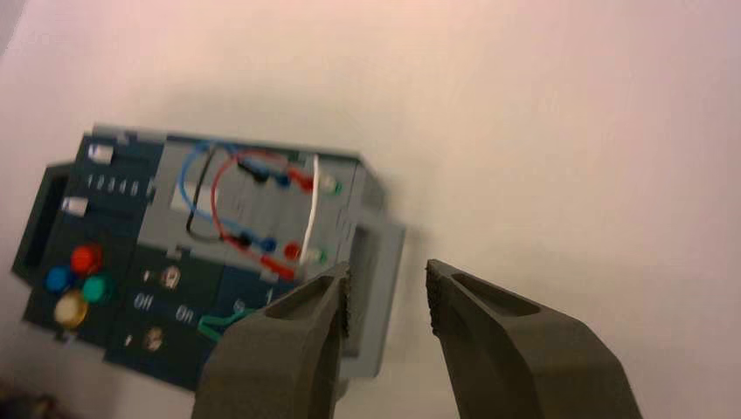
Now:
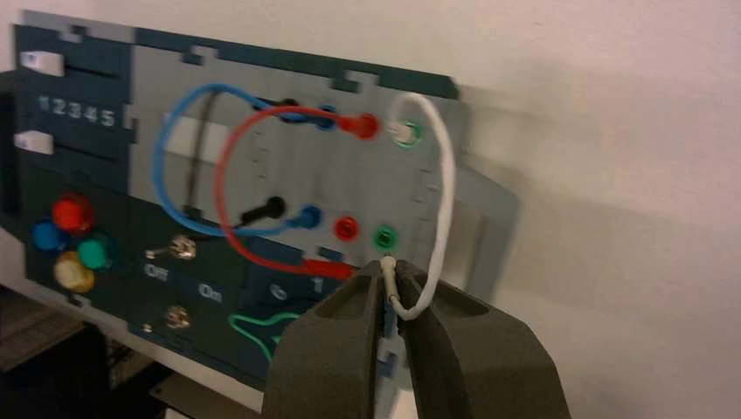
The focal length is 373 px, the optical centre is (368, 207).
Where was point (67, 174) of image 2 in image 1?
[91, 229]
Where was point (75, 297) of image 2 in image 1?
[64, 333]
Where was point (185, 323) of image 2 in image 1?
[158, 342]
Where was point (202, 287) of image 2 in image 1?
[178, 312]
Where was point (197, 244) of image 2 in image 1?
[181, 272]
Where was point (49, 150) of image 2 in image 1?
[82, 212]
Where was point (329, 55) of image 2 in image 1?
[289, 146]
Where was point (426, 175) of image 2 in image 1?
[344, 211]
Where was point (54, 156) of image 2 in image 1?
[84, 219]
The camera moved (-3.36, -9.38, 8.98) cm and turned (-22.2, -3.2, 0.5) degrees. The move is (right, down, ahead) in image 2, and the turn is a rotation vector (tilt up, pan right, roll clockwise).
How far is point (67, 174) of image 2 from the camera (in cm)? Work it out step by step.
Match in image 1: (91, 229)
Lens distortion: small
Without the rotation = (91, 229) rotated by (22.2, 3.2, -0.5) degrees = (108, 84)
Shift in y = 84 - 174 = -90 px
Pixels from centre = 84 - 207 = -123 px
Depth = (focal length * move down - pixels from centre * move ahead) / shift = (373 * (-9.38) - (-123) * 8.98) / (-90) = (-3498.74 - (-1104.54)) / (-90) = -2394.2 / (-90) = 26.6 cm
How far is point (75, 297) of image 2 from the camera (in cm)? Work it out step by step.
Match in image 1: (64, 333)
Lens distortion: small
Without the rotation = (64, 333) rotated by (22.2, 3.2, -0.5) degrees = (112, 184)
Shift in y = 184 - 297 = -113 px
Pixels from centre = 184 - 207 = -23 px
Depth = (focal length * move down - pixels from centre * move ahead) / shift = (373 * (-9.38) - (-23) * 8.98) / (-113) = (-3498.74 - (-206.54)) / (-113) = -3292.2 / (-113) = 29.1 cm
